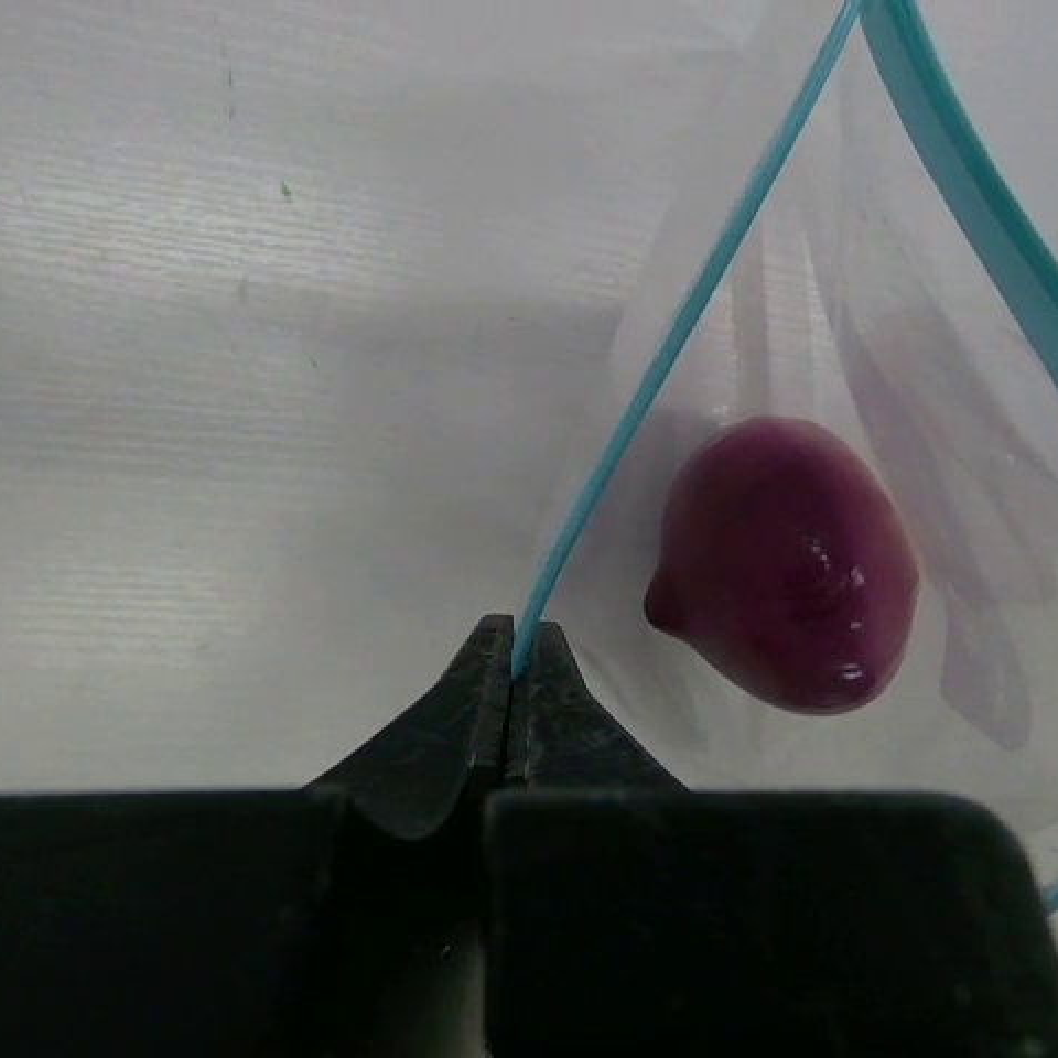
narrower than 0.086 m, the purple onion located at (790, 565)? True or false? True
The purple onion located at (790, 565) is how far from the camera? Estimated at 19.2 cm.
